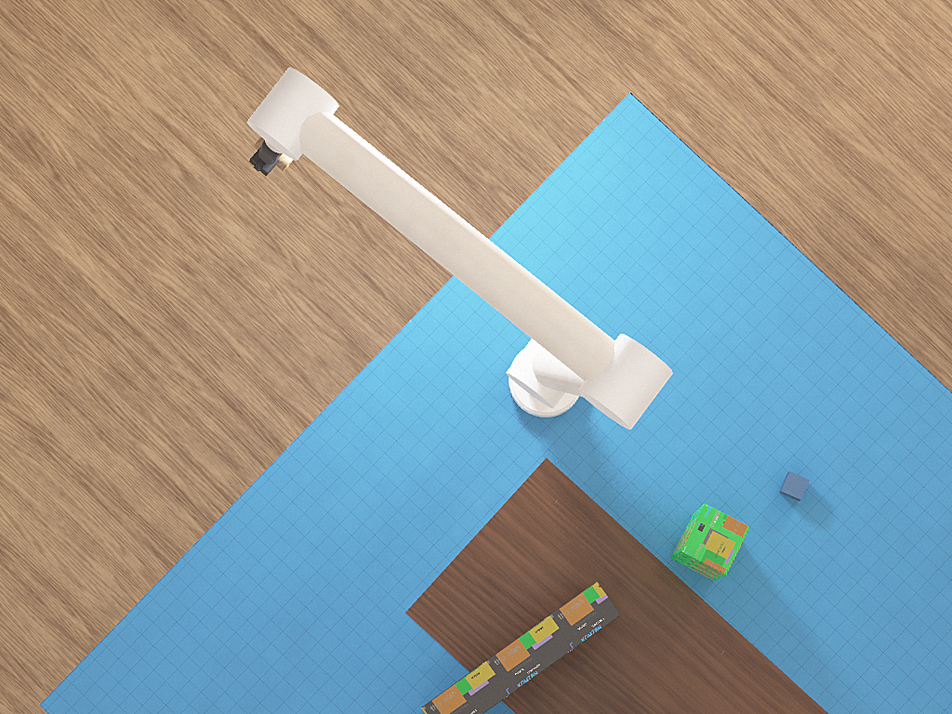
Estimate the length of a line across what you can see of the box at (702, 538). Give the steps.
True size ≈ 7.5 cm
Endpoints: (685, 529), (735, 555)
Size in the image = √((735 − 685)² + (555 − 529)²) = 56 px
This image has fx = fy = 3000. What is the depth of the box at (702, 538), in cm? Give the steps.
Distance from the camera = focal length × true size / size in the image = 3000 × 7.5 / 56 = 401.8 cm
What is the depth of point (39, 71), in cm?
505.0
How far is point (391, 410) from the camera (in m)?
4.195
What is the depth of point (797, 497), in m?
4.151
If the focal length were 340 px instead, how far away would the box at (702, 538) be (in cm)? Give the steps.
Distance from the camera = focal length × true size / size in the image = 340 × 7.5 / 56 = 45.5 cm
